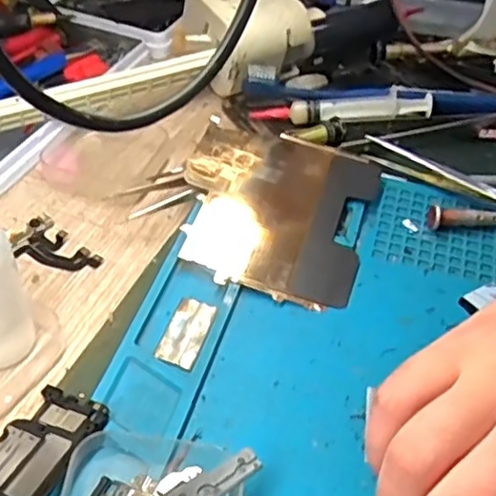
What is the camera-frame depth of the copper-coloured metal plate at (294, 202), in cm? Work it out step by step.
Edge pixels: (193, 150), (375, 200)
True size across the line of sight ~ 10.0 cm
Size in the image = sqrt((375 - 193)**2 + (200 - 150)**2) = 189 px
Focal length ~ 630 px
Distance = focal length * true size / size in the image = 630 * 10.0 / 189 = 33.3 cm
